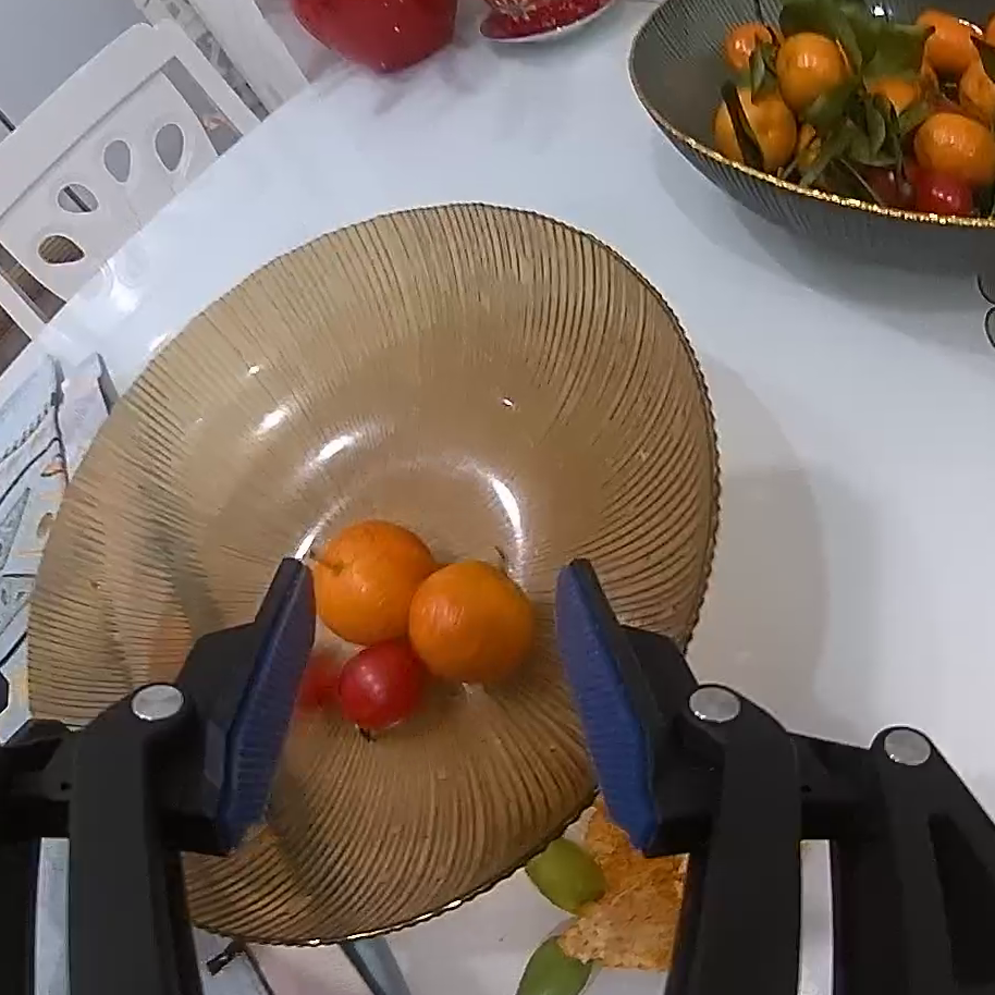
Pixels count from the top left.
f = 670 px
(1) Depth check: which is nearer the camera, the red pot located at <383, 13> or the orange located at <468, 613>?
[A] the orange [B] the red pot
Solution: [A] the orange
(2) Hey, how wide's the orange located at <468, 613>?
[A] 2.2 cm [B] 1.3 cm [C] 3.8 cm
Solution: [C] 3.8 cm
(3) Please tell me the depth of the bowl located at <474, 377> as seen from the camera.
[A] 39.6 cm [B] 18.7 cm [C] 27.2 cm [D] 12.9 cm
Solution: [C] 27.2 cm
